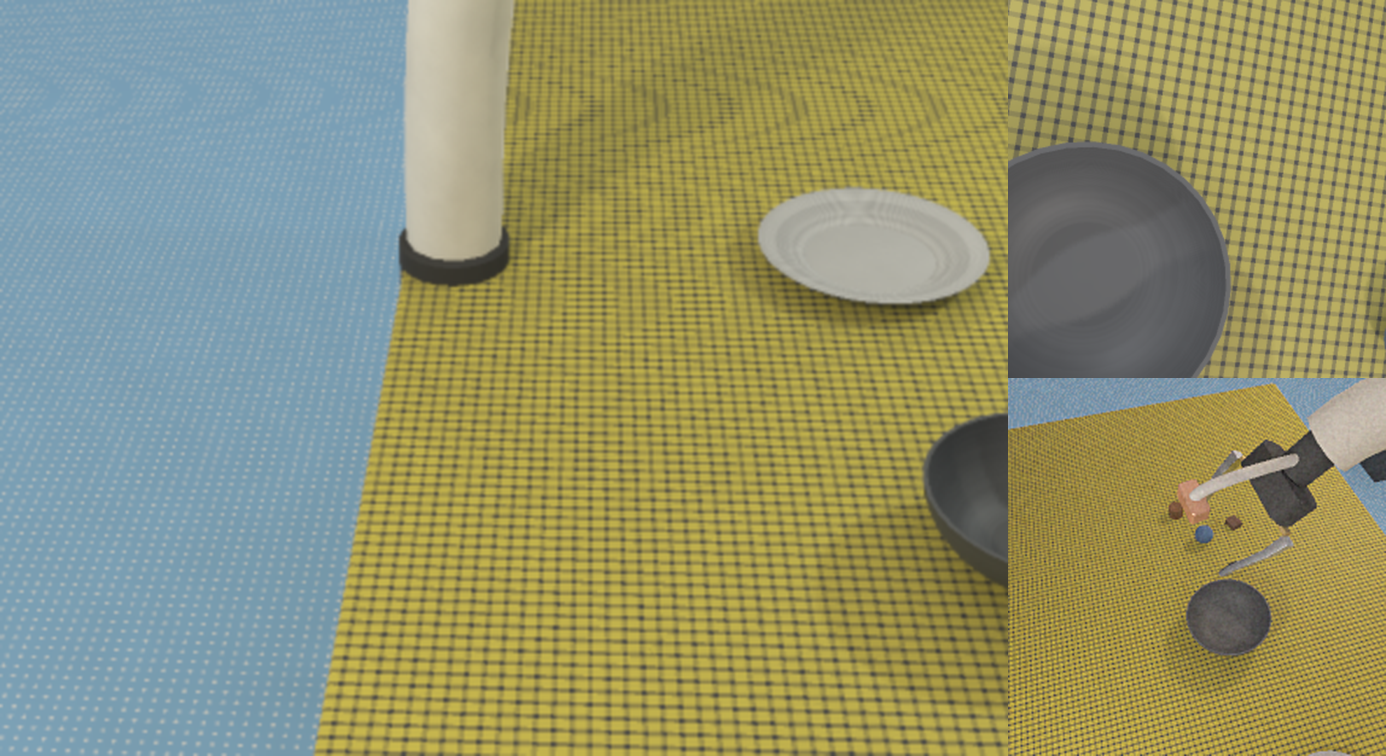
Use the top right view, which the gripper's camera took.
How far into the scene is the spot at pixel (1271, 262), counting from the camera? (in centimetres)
Roughly 39.8 cm
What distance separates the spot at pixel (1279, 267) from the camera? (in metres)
Roughly 0.399 m
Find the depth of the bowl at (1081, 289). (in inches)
Roughly 14.6 in
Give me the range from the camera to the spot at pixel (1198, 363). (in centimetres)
Roughly 34.0 cm
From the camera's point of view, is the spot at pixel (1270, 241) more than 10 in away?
Yes
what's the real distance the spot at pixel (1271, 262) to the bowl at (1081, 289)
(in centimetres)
Roughly 12.8 cm
